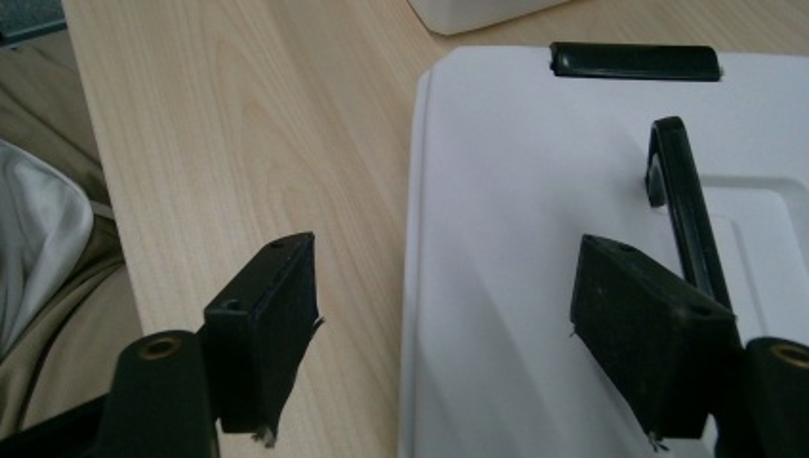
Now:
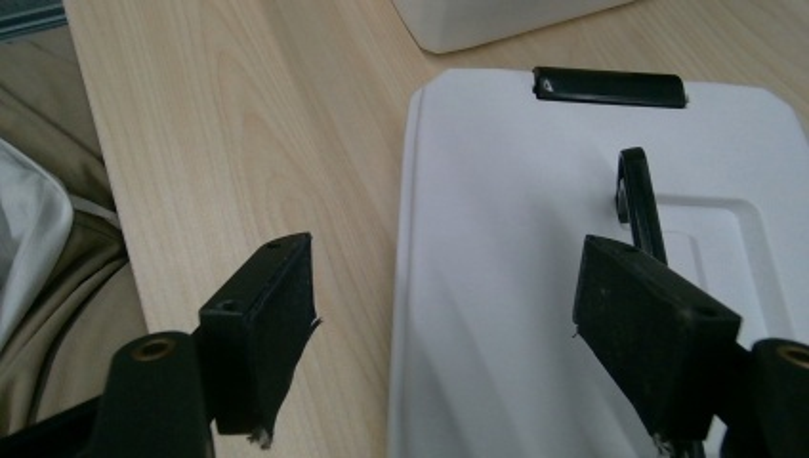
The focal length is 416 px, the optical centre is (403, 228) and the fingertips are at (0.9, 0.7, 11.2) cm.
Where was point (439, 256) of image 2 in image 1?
[449, 248]
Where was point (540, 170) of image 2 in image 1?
[560, 152]
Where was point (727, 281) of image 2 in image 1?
[776, 269]
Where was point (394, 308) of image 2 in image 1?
[402, 304]
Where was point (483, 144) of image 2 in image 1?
[497, 125]
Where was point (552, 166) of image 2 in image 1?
[573, 147]
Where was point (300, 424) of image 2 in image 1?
[304, 430]
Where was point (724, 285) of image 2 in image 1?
[771, 273]
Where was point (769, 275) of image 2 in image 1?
out of view
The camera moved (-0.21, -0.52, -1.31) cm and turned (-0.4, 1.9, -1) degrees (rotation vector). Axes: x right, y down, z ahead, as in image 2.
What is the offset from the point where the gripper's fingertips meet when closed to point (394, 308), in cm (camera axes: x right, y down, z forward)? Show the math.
Match in image 1: (402, 304)
Lens distortion: small
With the camera's turn undone = (402, 304) rotated by (0.4, -1.9, 1) degrees = (387, 301)
Disparity in x = 387 - 394 = -7 px, too small to triangulate
Estimated depth ≈ 16.5 cm
Right of the camera = (x - centre x) × depth / focal length = (394 - 403) × 16.5 / 416 = -0.4 cm
Down from the camera = (y - centre y) × depth / focal length = (308 - 228) × 16.5 / 416 = 3.2 cm
Offset = (right, down, depth) - fingertips = (-0.4, 3.2, 16.5) - (0.9, 0.7, 11.2) = (-1.3, 2.5, 5.3) cm
Between the fingers? no
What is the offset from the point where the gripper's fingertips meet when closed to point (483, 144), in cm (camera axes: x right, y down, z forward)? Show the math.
Match in image 1: (497, 125)
Lens distortion: small
With the camera's turn undone = (497, 125) rotated by (0.4, -1.9, 1) degrees = (485, 124)
Disparity in y = 124 - 144 = -20 px
Pixels from centre = 124 - 228 = -104 px
Depth = (focal length × move down - pixels from centre × move ahead) / disparity = (416 × (-0.52) - (-104) × (-1.31)) / (-20) = (-216.32 - 136.24) / (-20) = -352.56 / (-20) = 17.6 cm
Right of the camera = (x - centre x) × depth / focal length = (483 - 403) × 17.6 / 416 = 3.4 cm
Down from the camera = (y - centre y) × depth / focal length = (144 - 228) × 17.6 / 416 = -3.6 cm
Offset = (right, down, depth) - fingertips = (3.4, -3.6, 17.6) - (0.9, 0.7, 11.2) = (2.5, -4.3, 6.4) cm
Between the fingers? no
